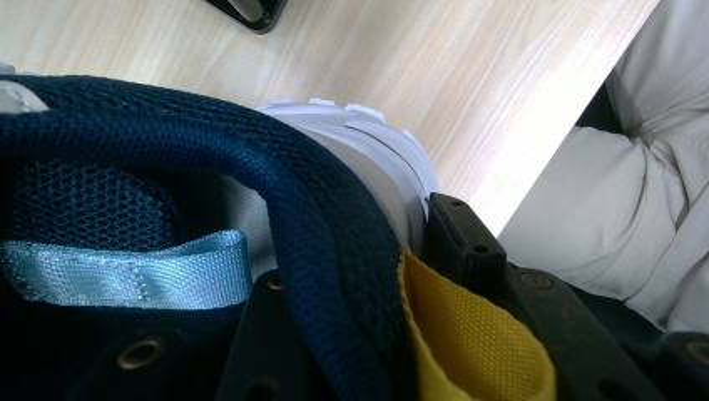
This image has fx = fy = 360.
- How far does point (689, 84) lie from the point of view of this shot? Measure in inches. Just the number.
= 15.6
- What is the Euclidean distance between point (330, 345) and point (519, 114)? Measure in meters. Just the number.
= 0.278
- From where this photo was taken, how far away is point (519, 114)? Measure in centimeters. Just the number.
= 28.5
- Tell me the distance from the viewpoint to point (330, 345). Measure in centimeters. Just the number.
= 6.0
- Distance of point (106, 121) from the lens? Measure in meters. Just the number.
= 0.071
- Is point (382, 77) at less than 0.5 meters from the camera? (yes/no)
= Yes
